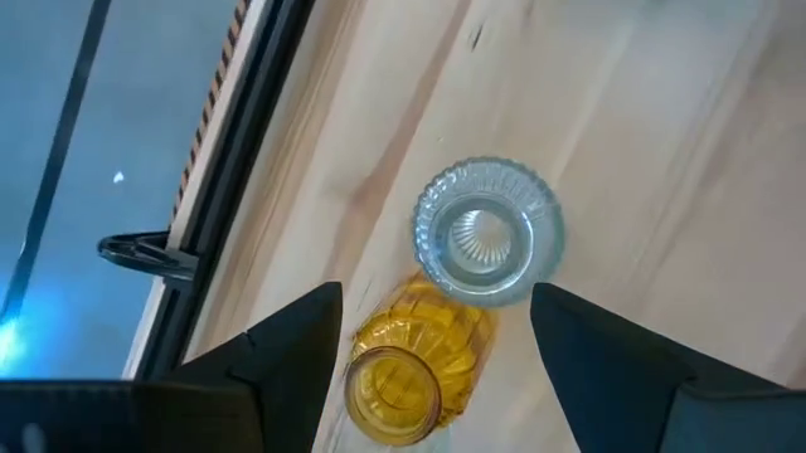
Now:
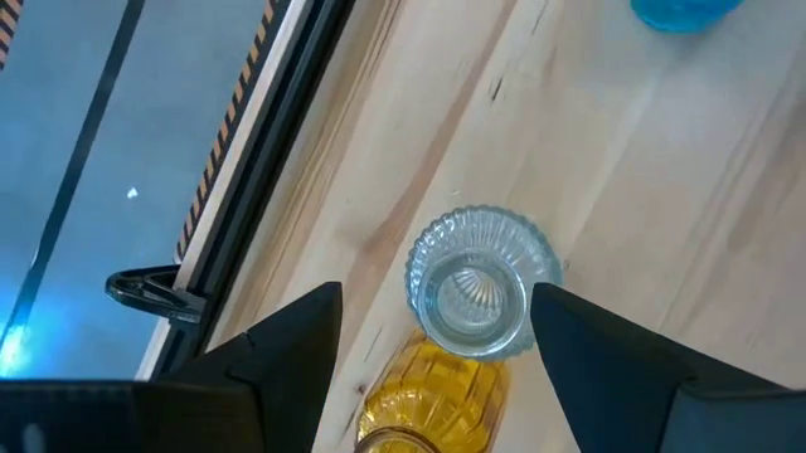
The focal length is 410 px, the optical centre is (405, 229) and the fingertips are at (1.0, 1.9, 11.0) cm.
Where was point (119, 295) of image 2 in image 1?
[111, 255]
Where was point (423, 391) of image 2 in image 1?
[411, 321]
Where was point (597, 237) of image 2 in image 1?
[579, 178]
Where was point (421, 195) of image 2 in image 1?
[407, 143]
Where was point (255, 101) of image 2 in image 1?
[234, 67]
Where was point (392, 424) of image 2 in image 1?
[383, 345]
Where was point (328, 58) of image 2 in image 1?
[307, 14]
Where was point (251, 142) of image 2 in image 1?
[233, 105]
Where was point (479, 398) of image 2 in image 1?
[465, 327]
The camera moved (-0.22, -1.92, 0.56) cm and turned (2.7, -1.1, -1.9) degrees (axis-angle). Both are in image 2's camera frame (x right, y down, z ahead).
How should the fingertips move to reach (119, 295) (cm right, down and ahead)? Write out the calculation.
Same point in image 1: (111, 255)
Lens distortion: small
With the camera's turn undone = (111, 255) rotated by (-2.7, 1.1, 1.9) degrees = (121, 264)
Parallax in y = 264 - 295 = -31 px
Pixels from centre = 264 - 229 = 35 px
Depth = (focal length * move down - pixels from centre * move ahead) / parallax = (410 * (-1.92) - 35 * 0.56) / (-31) = (-787.2 - 19.6) / (-31) = -806.8 / (-31) = 26.0 cm
Right of the camera: about -18.5 cm
Down from the camera: about 4.2 cm
Offset = (right, down, depth) - fingertips = (-18.5, 4.2, 26.0) - (1.0, 1.9, 11.0) = (-19.5, 2.3, 15.0) cm
If I closed now, would that point be between the fingertips? no
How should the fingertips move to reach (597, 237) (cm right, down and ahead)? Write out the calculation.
Same point in image 1: (579, 178)
Lens distortion: small
With the camera's turn undone = (579, 178) rotated by (-2.7, 1.1, 1.9) degrees = (589, 203)
Parallax in y = 203 - 237 = -34 px
Pixels from centre = 203 - 229 = -26 px
Depth = (focal length * move down - pixels from centre * move ahead) / parallax = (410 * (-1.92) - (-26) * 0.56) / (-34) = (-787.2 - (-14.56)) / (-34) = -772.64 / (-34) = 22.7 cm
Right of the camera = (x - centre x) * depth / focal length = (597 - 405) * 22.7 / 410 = 10.6 cm
Down from the camera = (y - centre y) * depth / focal length = (237 - 229) * 22.7 / 410 = 0.4 cm
Offset = (right, down, depth) - fingertips = (10.6, 0.4, 22.7) - (1.0, 1.9, 11.0) = (9.6, -1.5, 11.7) cm
If I closed now, would that point be between the fingertips? no
